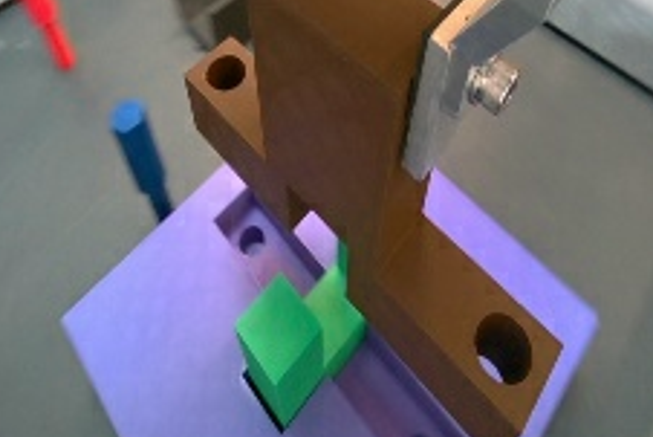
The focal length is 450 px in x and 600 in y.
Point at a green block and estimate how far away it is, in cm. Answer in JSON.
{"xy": [281, 340], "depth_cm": 20.9}
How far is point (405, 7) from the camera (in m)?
0.137
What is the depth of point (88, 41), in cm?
47.7
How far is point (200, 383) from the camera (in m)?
0.255
